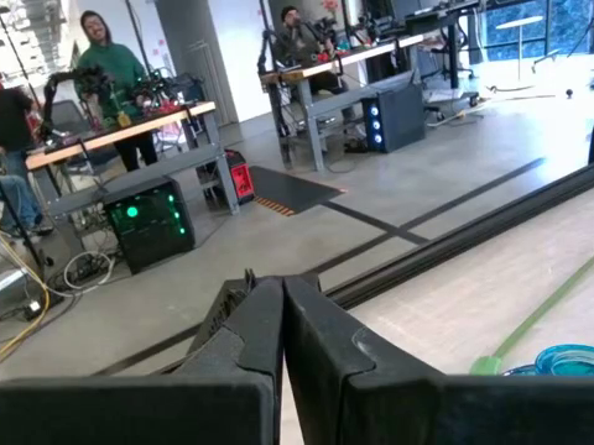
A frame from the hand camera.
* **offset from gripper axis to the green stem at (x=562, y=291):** 27.3 centimeters to the right and 11.8 centimeters down
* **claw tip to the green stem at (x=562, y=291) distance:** 36.7 centimeters
